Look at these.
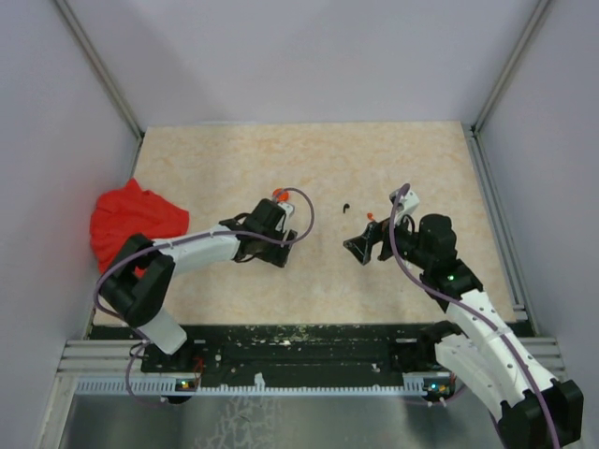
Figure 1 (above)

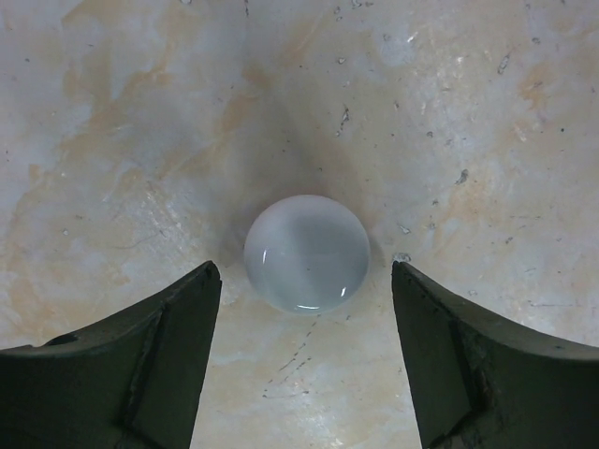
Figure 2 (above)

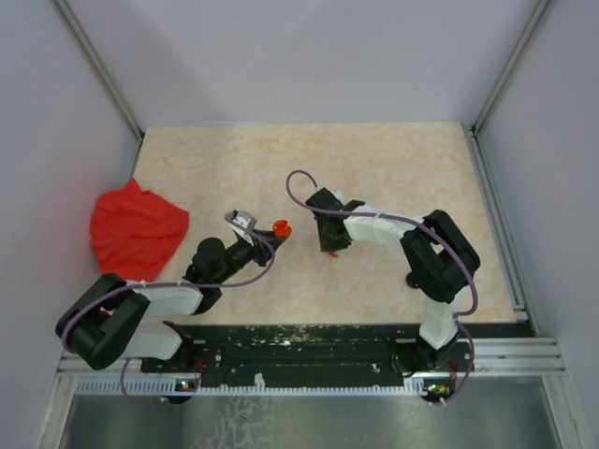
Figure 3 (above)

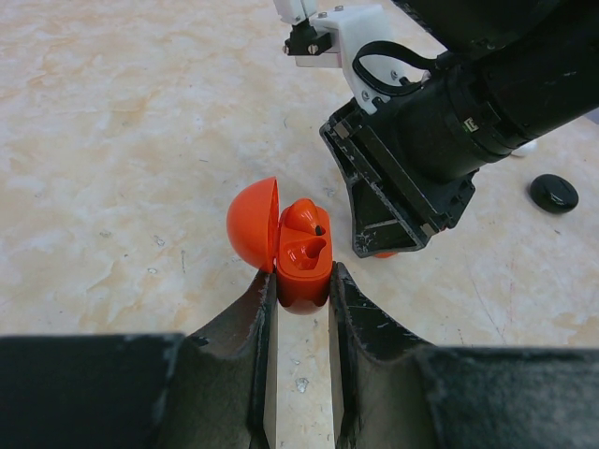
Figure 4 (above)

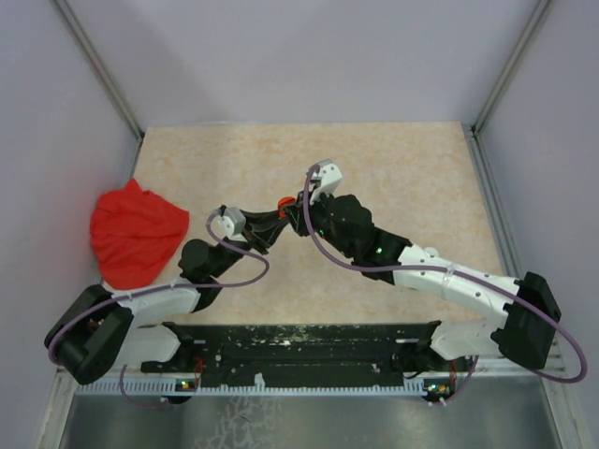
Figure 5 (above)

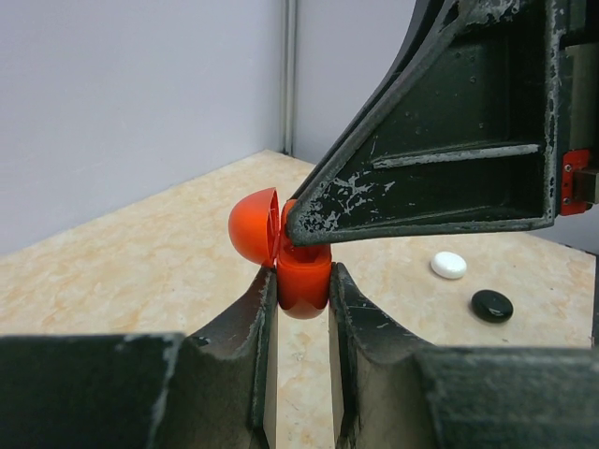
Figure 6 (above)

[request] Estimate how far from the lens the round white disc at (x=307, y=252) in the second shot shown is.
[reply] Estimated at 0.147 m.
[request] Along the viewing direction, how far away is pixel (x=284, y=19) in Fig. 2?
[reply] Around 0.125 m.
